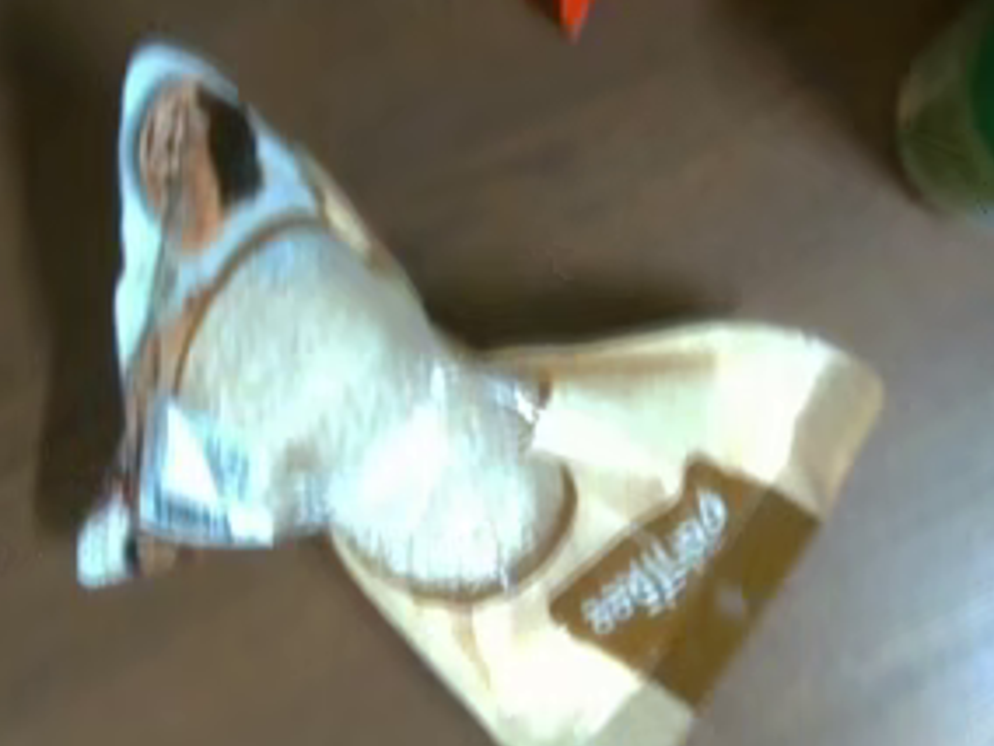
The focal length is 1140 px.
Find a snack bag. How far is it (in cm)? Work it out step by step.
Pixel: (568, 499)
Opposite edges: (117, 315), (762, 606)
Apparent span = √((762 − 117)² + (606 − 315)²) = 708 px
Actual span ≈ 19.7 cm
Depth = focal length × actual span ÷ apparent span = 1140 × 19.7 ÷ 708 = 31.7 cm
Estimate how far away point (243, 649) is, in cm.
36.6
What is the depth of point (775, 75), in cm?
33.4
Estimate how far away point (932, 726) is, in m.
0.373
